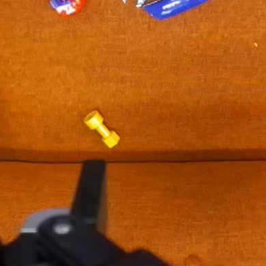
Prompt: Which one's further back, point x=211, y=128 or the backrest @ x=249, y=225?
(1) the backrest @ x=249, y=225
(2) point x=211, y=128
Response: (2) point x=211, y=128

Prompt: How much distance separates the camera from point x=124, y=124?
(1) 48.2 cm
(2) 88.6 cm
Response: (2) 88.6 cm

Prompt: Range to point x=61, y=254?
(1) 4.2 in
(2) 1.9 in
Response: (1) 4.2 in

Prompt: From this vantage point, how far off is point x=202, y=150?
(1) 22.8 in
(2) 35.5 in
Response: (2) 35.5 in

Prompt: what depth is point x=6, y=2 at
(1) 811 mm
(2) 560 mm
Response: (1) 811 mm

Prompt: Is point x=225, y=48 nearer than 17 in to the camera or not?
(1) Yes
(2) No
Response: (2) No

